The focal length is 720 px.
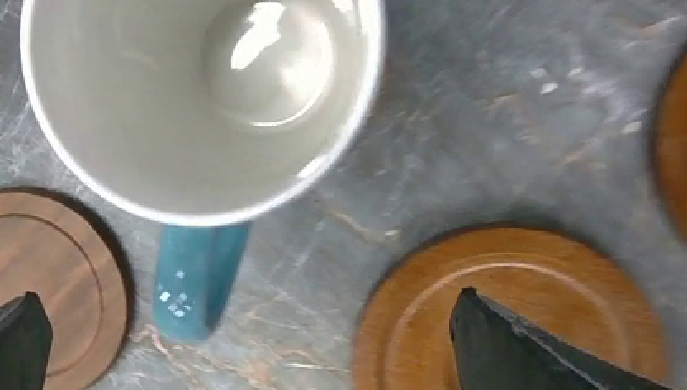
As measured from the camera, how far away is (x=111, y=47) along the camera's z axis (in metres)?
0.179

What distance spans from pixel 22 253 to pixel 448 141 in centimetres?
17.2

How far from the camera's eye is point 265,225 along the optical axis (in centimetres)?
27.3

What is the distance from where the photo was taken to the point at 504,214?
10.52 inches

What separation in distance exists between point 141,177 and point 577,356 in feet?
0.347

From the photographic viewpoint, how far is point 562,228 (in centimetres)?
26.7

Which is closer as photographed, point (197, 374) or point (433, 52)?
point (433, 52)

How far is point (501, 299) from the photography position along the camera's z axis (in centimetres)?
26.2

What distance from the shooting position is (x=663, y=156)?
25.3 cm

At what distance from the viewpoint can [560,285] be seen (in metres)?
0.259

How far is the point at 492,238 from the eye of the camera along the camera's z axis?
257 mm

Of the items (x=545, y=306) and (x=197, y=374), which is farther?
(x=197, y=374)

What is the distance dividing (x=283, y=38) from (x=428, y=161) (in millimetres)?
69

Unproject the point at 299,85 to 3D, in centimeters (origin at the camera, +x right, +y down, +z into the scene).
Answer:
(-1.7, -4.0, 26.1)

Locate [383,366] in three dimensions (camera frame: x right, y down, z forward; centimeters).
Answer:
(1.4, 6.4, 26.6)

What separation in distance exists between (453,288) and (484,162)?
4.7 centimetres

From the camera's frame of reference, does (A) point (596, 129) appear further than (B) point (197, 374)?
No

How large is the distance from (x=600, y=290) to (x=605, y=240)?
19 millimetres

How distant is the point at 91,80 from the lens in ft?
0.563

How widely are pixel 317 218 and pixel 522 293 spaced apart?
0.078 metres

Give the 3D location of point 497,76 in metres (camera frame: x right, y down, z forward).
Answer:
(0.053, -0.041, 0.262)
